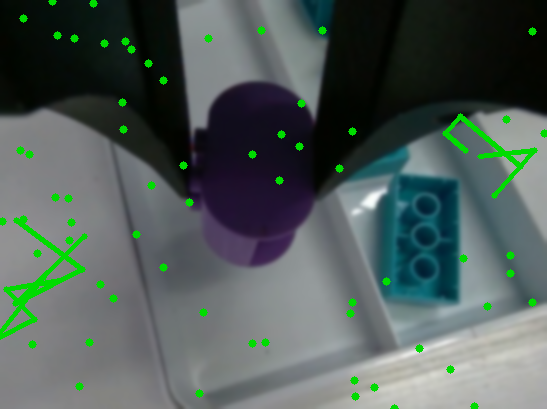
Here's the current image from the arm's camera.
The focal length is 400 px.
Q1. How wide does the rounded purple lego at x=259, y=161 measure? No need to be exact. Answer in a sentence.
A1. It measures about 4 centimeters.

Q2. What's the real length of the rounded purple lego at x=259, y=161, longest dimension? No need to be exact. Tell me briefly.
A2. 7 centimeters or so.

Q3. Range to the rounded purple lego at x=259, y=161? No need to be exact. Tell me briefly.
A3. Approximately 13 centimeters.

